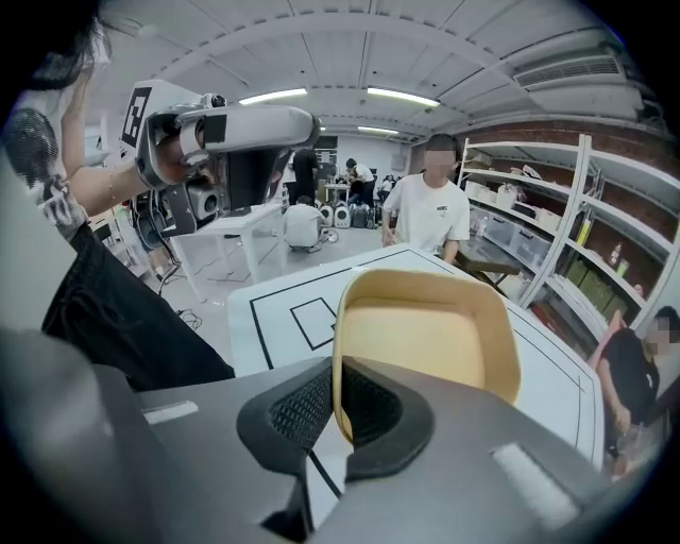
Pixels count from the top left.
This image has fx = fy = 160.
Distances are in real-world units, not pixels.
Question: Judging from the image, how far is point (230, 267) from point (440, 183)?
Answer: roughly 218 cm

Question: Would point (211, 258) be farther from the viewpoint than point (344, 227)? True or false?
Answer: false

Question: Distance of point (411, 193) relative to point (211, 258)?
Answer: roughly 255 cm

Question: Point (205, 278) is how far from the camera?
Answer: roughly 159 cm

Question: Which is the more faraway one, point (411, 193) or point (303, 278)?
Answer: point (411, 193)

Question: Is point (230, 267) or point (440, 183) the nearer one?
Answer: point (440, 183)

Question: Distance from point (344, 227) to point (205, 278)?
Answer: roughly 256 cm

